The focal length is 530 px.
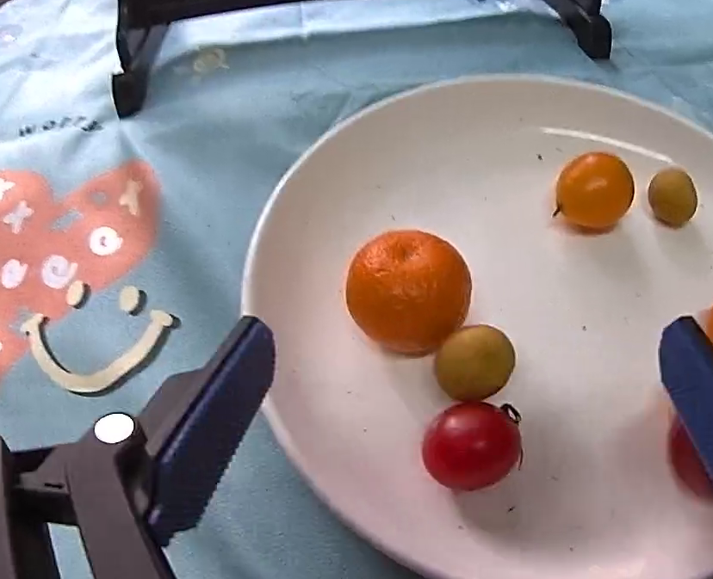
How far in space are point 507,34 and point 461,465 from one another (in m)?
0.319

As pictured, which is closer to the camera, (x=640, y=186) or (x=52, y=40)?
(x=640, y=186)

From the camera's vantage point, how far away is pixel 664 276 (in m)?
0.217

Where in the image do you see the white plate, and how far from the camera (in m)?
(311, 232), 0.225 m

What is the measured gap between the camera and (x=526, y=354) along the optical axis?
203 millimetres

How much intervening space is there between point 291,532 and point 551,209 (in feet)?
0.614

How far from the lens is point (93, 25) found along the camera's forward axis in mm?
399

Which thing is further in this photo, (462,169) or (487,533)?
(462,169)

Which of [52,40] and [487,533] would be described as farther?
[52,40]

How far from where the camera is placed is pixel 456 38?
1.135ft

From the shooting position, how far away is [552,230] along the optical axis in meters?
0.236

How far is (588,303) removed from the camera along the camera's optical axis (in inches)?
8.39

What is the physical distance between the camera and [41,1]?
444mm

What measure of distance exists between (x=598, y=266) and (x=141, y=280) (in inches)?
8.41

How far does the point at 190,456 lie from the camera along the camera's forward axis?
0.282 feet

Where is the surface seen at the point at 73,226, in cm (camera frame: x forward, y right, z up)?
(25.7, -15.4, 2.5)

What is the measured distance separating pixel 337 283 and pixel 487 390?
0.263ft

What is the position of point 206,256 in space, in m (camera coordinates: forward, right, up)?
(0.243, -0.071, 0.013)

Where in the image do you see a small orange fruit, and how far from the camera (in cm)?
(595, 191), 21.6 cm

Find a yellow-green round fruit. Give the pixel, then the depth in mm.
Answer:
(474, 361), 170 mm

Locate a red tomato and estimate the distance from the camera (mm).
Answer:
[470, 445], 157 mm
